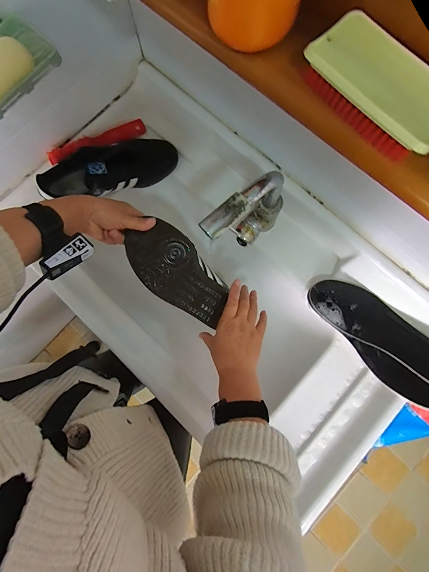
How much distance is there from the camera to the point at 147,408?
550 millimetres

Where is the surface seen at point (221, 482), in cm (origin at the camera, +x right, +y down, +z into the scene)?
(0.6, 21.9, 34.2)

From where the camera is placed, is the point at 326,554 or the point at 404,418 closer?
the point at 404,418

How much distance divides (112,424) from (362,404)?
1.462ft

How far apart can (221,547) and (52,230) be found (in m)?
0.403

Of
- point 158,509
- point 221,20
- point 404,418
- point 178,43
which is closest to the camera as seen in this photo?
point 221,20

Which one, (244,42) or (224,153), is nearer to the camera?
(244,42)

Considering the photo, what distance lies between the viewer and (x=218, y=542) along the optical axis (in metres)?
0.283

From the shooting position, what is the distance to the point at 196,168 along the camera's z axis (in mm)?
641

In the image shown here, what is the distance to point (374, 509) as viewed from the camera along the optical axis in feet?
4.342

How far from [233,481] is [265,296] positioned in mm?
431

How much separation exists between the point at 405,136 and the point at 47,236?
421 millimetres

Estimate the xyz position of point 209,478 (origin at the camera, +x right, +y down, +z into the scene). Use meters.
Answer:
(-0.007, 0.221, 0.352)

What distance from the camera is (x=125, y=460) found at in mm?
350

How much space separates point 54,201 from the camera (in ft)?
1.302

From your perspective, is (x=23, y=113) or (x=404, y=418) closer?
(x=23, y=113)

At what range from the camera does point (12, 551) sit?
7.12 inches

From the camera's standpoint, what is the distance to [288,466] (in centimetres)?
35.6

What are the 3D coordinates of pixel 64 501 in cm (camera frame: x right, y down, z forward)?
(-11.3, 16.0, 22.3)

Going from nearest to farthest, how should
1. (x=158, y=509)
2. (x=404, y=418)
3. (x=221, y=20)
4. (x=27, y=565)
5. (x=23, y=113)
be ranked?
(x=27, y=565) < (x=221, y=20) < (x=158, y=509) < (x=23, y=113) < (x=404, y=418)

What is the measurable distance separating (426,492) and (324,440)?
130.0cm

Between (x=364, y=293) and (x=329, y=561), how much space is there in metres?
1.384

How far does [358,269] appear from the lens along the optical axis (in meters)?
0.568
